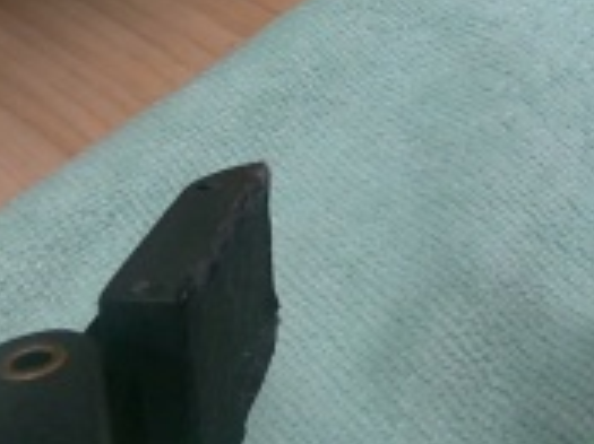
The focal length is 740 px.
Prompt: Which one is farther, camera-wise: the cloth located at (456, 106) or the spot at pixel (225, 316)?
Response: The cloth located at (456, 106).

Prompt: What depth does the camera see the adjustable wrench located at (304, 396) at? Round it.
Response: This image doesn't seem to have an adjustable wrench in it.

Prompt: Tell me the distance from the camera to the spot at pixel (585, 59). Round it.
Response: 0.17 m.

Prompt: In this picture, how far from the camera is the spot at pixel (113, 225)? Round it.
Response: 0.17 m.

